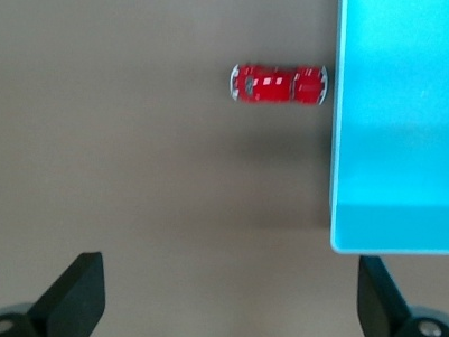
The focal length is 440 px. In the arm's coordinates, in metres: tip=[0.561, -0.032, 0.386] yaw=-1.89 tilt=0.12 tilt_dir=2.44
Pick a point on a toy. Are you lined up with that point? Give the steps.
Toy: at (278, 84)
Going straight down, the gripper lands at: (264, 92)
Gap right in the picture ≈ 0.015 m
Gap up in the picture ≈ 0.008 m
Picture right, in the arm's axes = (cos(yaw), sin(yaw)) = (cos(-1.89), sin(-1.89)) = (-0.314, -0.949)
Picture up, in the arm's axes = (-sin(yaw), cos(yaw)) = (0.949, -0.314)
Move = gap right × picture right + gap up × picture up = 0.015 × (-0.314, -0.949) + 0.008 × (0.949, -0.314) = (0.003, -0.017) m
Goal = tip + move = (0.561, -0.032) + (0.003, -0.017) = (0.564, -0.049) m
Length of the move = √(0.003² + (-0.017)²) = 0.017 m
Lined up (within 0.02 m)? 0.017 < 0.02, so yes
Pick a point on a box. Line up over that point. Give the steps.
Box: at (429, 95)
Going straight down, the gripper lands at: (264, 92)
Gap right in the picture ≈ 0.202 m
Gap up in the picture ≈ -0.011 m
Picture right, in the arm's axes = (cos(yaw), sin(yaw)) = (cos(-1.89), sin(-1.89)) = (-0.314, -0.949)
Picture up, in the arm's axes = (-sin(yaw), cos(yaw)) = (0.949, -0.314)
Move = gap right × picture right + gap up × picture up = 0.202 × (-0.314, -0.949) + (-0.011) × (0.949, -0.314) = (-0.074, -0.188) m
Goal = tip + move = (0.561, -0.032) + (-0.074, -0.188) = (0.487, -0.220) m
Length of the move = √((-0.074)² + (-0.188)²) = 0.202 m
Already lined up (within 0.02 m)? 0.202 ≥ 0.02, so no
